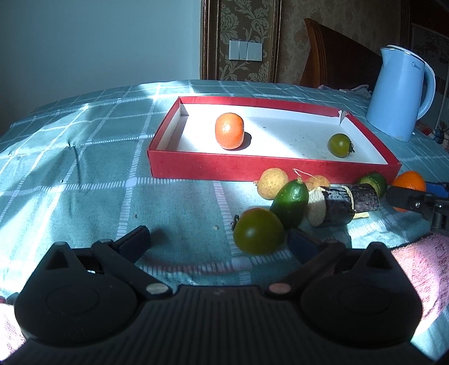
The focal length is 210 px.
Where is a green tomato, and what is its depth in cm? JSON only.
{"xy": [258, 231], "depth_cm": 13.1}
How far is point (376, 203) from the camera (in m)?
0.15
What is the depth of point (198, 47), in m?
0.72
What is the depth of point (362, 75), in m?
1.17
